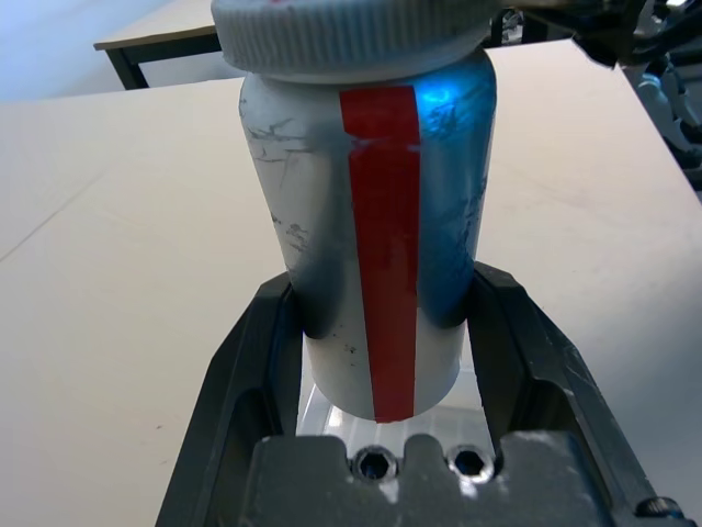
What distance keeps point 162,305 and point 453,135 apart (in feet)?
0.87

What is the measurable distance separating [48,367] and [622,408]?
321mm

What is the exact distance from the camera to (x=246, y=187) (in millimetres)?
400

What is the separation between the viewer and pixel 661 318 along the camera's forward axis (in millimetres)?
236

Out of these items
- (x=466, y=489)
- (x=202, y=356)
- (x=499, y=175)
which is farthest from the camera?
(x=499, y=175)

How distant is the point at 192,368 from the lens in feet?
0.84

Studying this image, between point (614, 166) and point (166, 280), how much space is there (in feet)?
1.18

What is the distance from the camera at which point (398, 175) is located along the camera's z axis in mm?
83

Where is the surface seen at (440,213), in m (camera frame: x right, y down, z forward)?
(0.019, -0.011, 0.092)

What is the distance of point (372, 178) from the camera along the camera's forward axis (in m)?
0.08

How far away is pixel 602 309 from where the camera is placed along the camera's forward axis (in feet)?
0.81

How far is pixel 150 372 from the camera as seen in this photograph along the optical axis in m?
0.26

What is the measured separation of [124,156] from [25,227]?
0.13 metres

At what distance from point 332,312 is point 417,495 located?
0.06 meters

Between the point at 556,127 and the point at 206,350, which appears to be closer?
the point at 206,350

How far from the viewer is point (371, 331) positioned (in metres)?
0.11

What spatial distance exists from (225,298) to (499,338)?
0.748 feet

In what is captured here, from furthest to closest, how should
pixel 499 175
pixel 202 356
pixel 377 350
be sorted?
pixel 499 175 → pixel 202 356 → pixel 377 350

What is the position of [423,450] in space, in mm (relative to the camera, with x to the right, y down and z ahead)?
(12, 30, 69)

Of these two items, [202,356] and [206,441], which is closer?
[206,441]

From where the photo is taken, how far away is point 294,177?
0.09 metres

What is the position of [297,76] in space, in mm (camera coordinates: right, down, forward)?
(-9, -33, 76)
